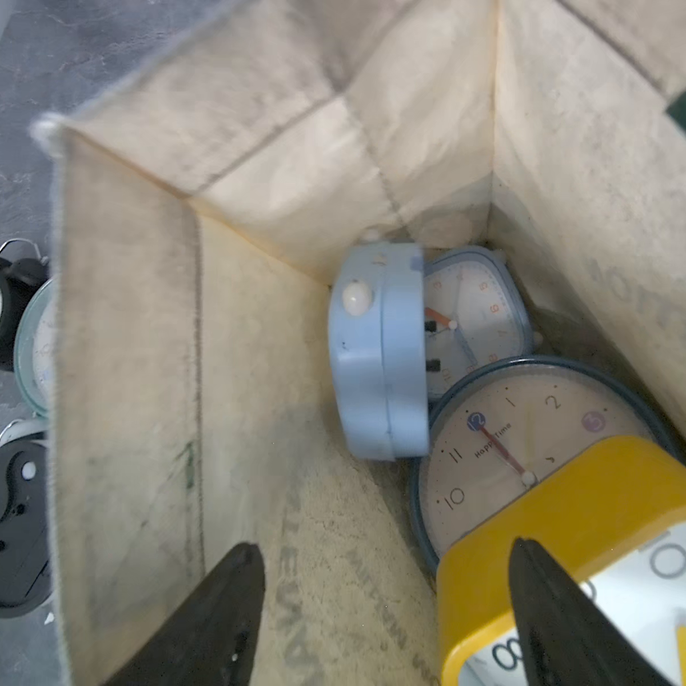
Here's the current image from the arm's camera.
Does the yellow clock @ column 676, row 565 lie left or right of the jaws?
right
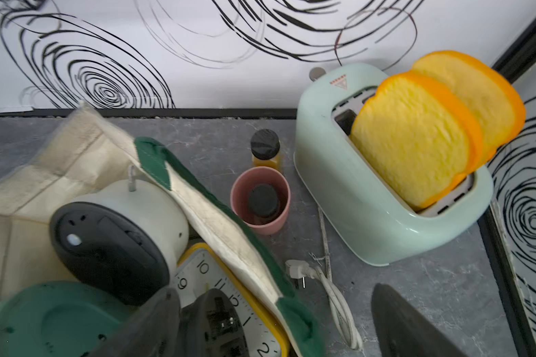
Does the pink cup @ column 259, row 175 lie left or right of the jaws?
left
